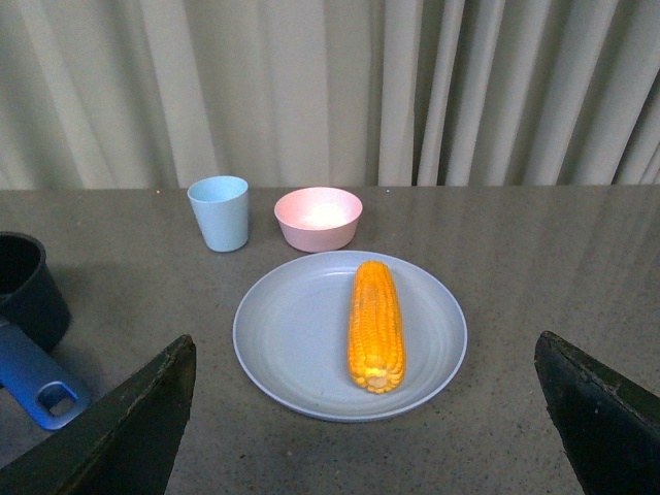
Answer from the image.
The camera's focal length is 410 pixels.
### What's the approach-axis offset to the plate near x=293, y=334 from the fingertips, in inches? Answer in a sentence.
The forward distance from the fingertips along the gripper's axis to the plate near x=293, y=334 is 9.5in.

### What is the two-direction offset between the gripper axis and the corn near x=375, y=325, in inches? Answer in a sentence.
In the end effector's frame, pointing the fingers straight at the corn near x=375, y=325 calls for a shift of 1.2in to the right and 6.6in down.

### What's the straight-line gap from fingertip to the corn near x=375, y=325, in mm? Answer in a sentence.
The corn near x=375, y=325 lies roughly 268mm from the fingertips.

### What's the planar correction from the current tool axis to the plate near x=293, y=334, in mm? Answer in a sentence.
In the end effector's frame, pointing the fingers straight at the plate near x=293, y=334 calls for a shift of 46mm to the left and 208mm down.

